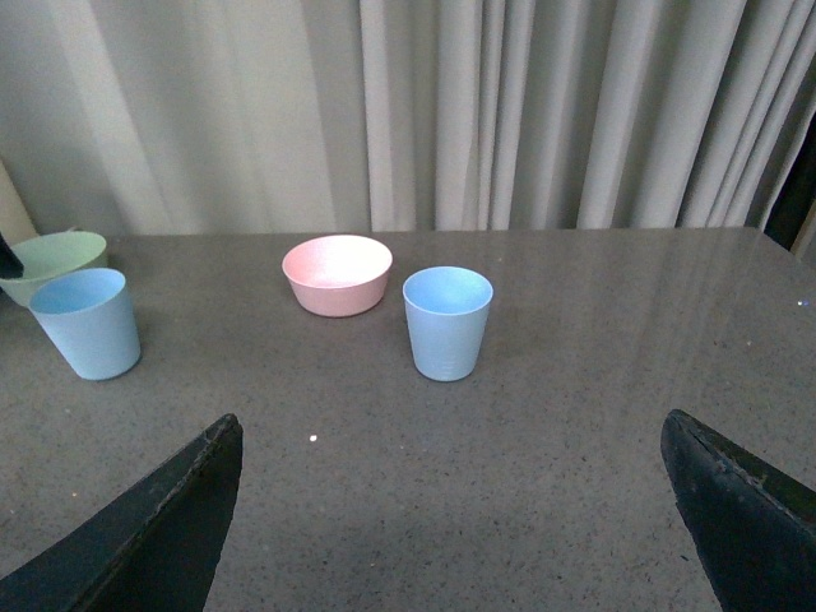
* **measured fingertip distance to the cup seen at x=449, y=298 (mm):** 375
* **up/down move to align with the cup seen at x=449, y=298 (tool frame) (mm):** 156 down
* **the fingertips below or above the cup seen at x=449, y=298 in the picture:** below
